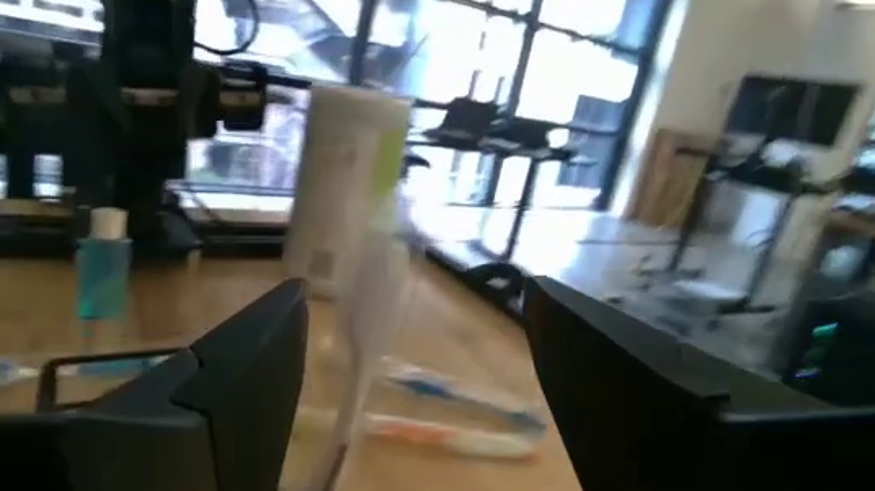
Laying a cloth over one half of the frame, right or left, which half leaves the blue bottle at (102, 265) covered?
Left
If the photo were rotated 360 degrees, which side would the blue bottle at (102, 265) end up on, right or left?
Left
